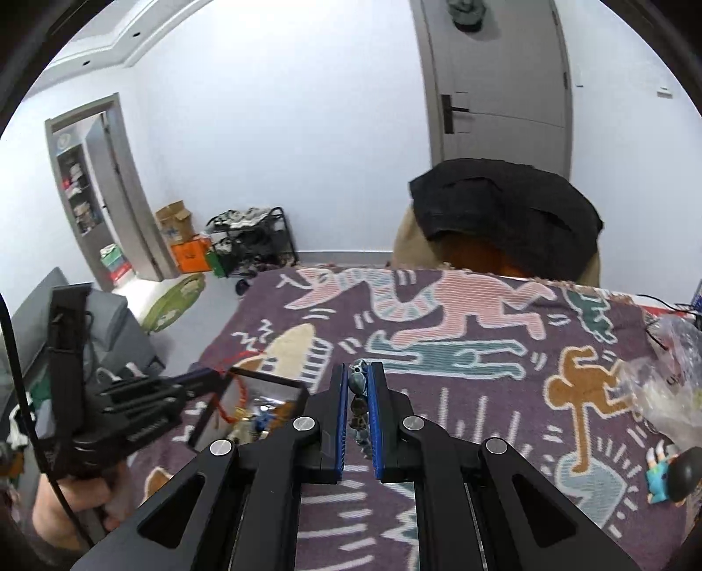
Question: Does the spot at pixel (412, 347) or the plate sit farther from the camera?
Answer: can't see any plate

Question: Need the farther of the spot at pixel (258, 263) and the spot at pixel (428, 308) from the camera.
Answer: the spot at pixel (258, 263)

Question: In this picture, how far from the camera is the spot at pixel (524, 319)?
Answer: approx. 35.9cm

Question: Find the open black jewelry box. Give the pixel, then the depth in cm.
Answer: (207, 417), 24.8cm

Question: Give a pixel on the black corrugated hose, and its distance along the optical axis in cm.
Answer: black corrugated hose not visible

